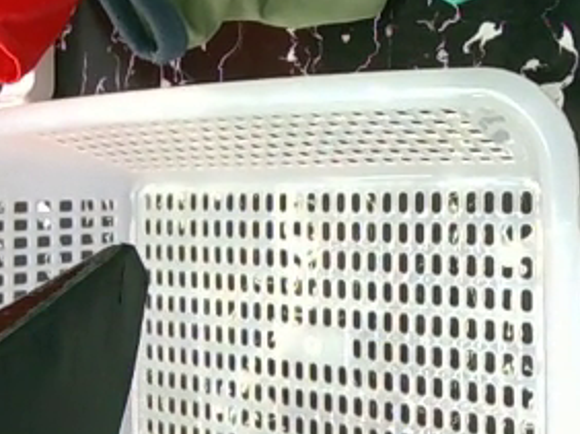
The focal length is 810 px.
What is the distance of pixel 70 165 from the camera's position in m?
0.482

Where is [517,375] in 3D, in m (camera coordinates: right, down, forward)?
(0.111, 0.077, 0.389)

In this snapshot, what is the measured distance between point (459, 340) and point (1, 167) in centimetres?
26.9

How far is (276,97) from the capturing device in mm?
338

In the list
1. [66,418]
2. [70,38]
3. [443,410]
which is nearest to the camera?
[66,418]

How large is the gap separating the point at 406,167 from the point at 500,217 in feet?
0.177

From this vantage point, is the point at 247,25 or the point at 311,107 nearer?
the point at 311,107

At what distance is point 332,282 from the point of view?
1.470 ft

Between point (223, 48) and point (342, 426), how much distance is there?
0.232m

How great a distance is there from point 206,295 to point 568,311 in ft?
0.876

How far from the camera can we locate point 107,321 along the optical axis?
5.29 inches

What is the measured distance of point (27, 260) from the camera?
0.485 meters

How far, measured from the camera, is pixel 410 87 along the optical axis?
30.4 cm

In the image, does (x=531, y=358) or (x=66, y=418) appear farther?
(x=531, y=358)

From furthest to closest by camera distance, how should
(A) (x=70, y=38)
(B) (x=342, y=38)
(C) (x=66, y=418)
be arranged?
(A) (x=70, y=38) > (B) (x=342, y=38) > (C) (x=66, y=418)

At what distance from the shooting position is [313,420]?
0.459 m

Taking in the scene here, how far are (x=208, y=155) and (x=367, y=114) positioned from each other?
136mm

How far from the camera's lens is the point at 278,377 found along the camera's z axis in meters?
0.469

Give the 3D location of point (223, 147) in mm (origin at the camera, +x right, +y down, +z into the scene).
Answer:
(-34, -37, 428)

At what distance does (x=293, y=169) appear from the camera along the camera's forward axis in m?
0.446

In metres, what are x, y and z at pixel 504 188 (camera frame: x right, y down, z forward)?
(0.106, -0.014, 0.389)

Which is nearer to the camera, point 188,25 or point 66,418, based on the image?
point 66,418

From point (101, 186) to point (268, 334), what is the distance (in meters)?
0.137
